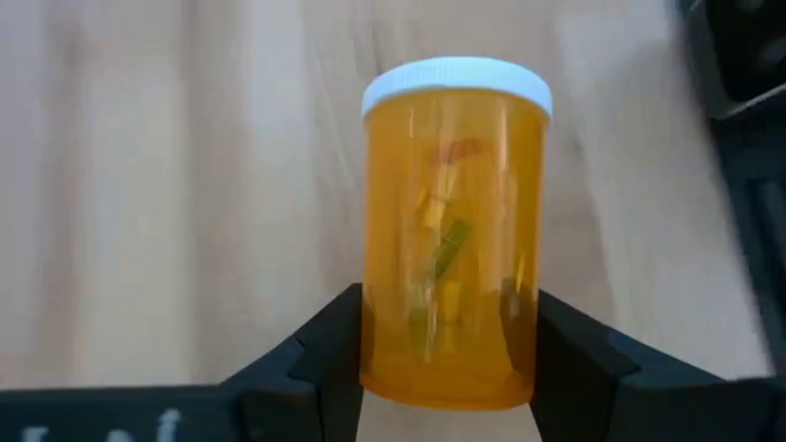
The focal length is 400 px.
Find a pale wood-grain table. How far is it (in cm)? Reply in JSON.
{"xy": [161, 198], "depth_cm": 12.6}
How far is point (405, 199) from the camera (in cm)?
7.8
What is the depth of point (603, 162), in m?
0.130
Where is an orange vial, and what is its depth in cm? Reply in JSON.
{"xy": [453, 233], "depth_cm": 7.5}
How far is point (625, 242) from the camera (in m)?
0.126
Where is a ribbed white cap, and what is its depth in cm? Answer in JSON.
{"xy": [457, 84], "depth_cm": 7.6}
